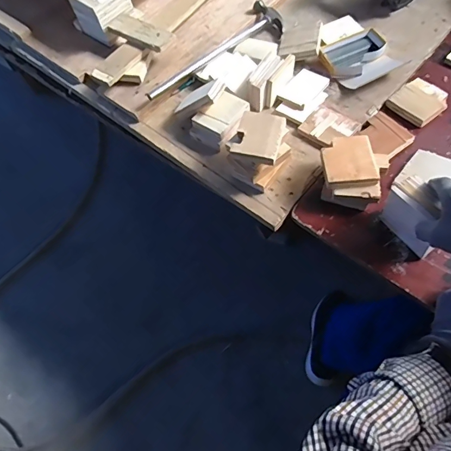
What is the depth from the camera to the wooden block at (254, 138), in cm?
67.1
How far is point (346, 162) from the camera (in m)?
0.657
